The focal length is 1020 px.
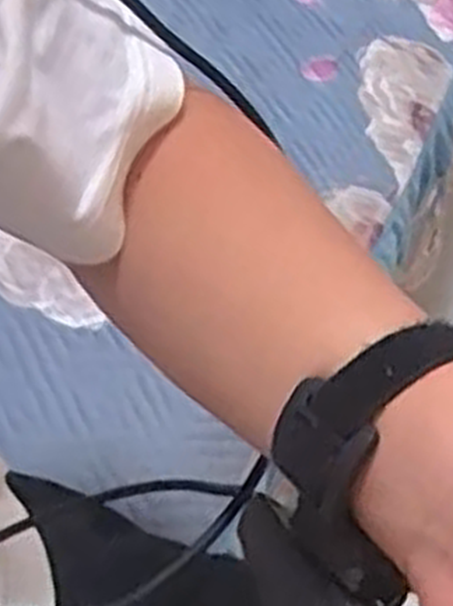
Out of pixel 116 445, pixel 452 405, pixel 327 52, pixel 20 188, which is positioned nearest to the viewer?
pixel 452 405

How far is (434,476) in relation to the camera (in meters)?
0.268

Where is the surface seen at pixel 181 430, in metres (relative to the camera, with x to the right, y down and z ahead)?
(-0.029, 0.082, 0.671)

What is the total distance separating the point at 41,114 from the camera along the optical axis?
12.58 inches

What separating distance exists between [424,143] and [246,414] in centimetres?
60.4

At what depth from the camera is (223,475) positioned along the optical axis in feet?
2.171

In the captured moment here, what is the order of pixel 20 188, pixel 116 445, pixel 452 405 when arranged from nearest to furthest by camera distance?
1. pixel 452 405
2. pixel 20 188
3. pixel 116 445

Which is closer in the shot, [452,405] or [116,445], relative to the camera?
[452,405]

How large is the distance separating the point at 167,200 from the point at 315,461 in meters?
0.117

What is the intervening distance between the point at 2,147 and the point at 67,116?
32 mm

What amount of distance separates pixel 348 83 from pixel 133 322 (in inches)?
21.78

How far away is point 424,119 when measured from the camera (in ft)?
2.928

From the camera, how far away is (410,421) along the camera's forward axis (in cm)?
27.8

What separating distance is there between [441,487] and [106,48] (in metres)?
0.182

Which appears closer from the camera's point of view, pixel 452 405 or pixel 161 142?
pixel 452 405

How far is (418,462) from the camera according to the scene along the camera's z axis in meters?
0.273

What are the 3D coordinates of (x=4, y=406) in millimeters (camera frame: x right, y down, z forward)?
(-139, 65, 660)

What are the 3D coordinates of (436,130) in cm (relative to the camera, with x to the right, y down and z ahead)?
(19.0, -15.6, 91.0)

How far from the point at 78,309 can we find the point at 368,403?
44.6 cm

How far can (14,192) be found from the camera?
33.4cm

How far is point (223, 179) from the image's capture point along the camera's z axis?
1.210 ft

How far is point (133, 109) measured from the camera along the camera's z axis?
35.7 cm
